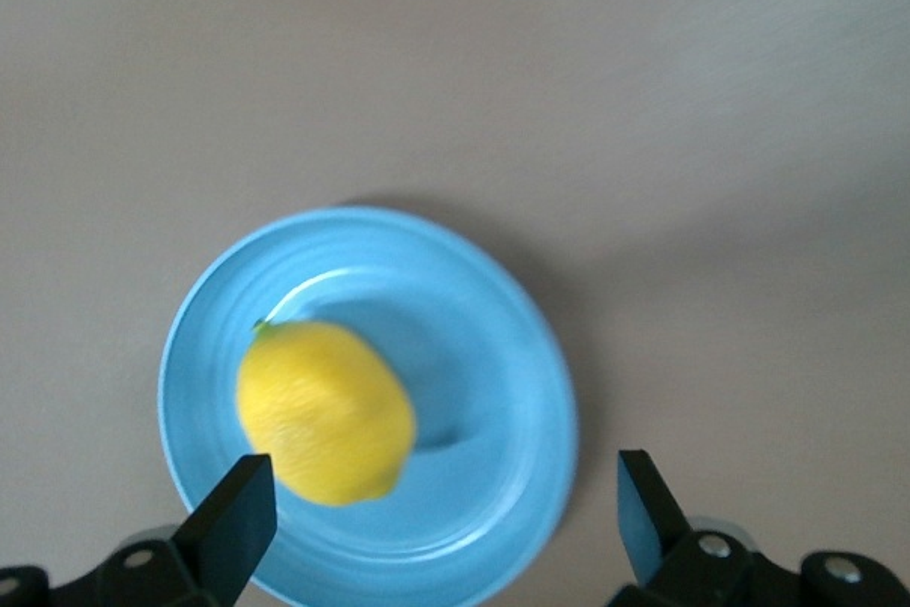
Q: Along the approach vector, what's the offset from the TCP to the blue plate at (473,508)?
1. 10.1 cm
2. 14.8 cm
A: 1. 10.1 cm
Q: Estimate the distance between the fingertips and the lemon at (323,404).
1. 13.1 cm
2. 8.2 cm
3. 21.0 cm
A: 2. 8.2 cm
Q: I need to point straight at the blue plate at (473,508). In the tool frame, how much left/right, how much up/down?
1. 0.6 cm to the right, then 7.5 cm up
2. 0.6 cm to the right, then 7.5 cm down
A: 2. 0.6 cm to the right, then 7.5 cm down
